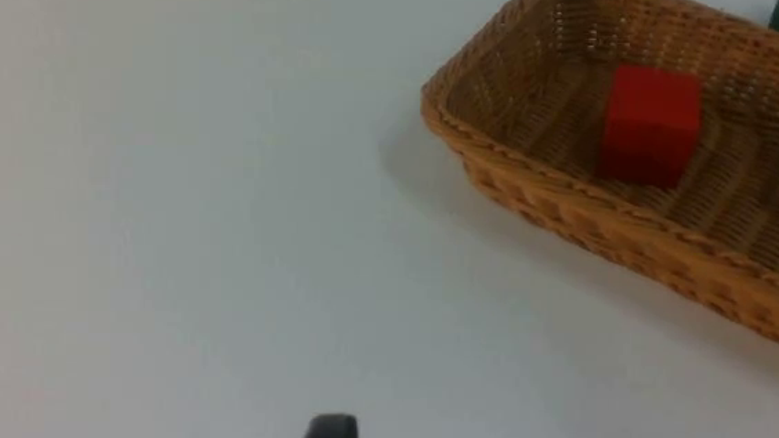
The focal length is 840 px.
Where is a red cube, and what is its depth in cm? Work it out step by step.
Position in the image: (654, 112)
Endpoints: (642, 184), (661, 71)
Size in the image = sqrt((661 - 642)^2 + (184 - 71)^2) = 115 px
Real size ≈ 6.7 cm
Distance = focal length * real size / size in the image = 840 * 6.7 / 115 = 48.9 cm
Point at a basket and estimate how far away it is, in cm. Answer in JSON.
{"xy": [518, 101], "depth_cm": 55.9}
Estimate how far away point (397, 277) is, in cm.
49.1
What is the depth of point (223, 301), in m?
0.482
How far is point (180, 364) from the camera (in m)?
0.456
